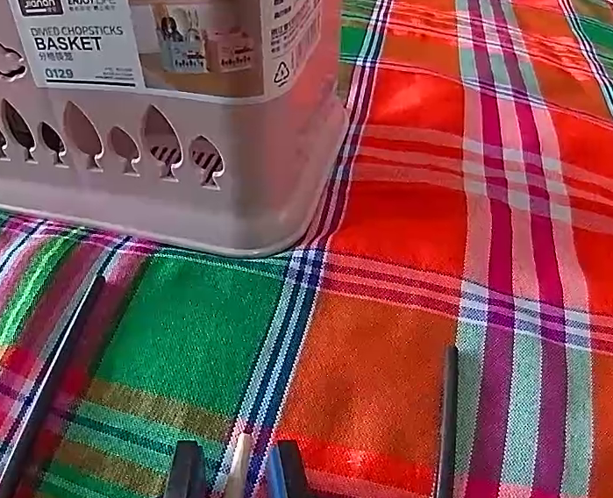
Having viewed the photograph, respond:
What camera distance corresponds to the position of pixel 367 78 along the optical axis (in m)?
0.245

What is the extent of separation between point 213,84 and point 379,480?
0.105m

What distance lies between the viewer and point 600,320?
0.151 meters

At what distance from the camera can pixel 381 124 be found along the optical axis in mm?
218

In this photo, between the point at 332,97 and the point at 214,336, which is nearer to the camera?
the point at 214,336

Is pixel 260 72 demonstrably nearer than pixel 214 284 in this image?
Yes

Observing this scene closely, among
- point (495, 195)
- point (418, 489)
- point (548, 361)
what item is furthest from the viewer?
point (495, 195)

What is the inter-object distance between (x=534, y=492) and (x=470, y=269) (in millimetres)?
71

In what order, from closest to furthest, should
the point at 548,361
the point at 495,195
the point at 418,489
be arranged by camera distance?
the point at 418,489
the point at 548,361
the point at 495,195

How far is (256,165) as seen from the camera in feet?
0.498

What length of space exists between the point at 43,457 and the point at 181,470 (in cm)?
5.0

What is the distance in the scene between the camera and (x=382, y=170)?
196mm

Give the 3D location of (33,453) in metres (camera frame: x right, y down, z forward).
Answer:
(-0.070, 0.052, 0.120)

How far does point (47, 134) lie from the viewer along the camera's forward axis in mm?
162

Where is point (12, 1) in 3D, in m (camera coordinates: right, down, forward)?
(-0.077, -0.072, 0.122)

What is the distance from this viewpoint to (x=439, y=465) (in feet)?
0.400

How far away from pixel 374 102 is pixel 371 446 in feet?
0.506

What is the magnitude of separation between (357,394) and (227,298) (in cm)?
4.8

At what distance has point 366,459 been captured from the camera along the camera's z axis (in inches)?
4.85

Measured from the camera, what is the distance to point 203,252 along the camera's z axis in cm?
17.1

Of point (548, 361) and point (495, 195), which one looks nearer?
point (548, 361)

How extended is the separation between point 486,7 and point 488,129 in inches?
6.57

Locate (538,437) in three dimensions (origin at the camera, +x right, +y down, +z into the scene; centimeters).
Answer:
(6.2, 4.6, 12.6)
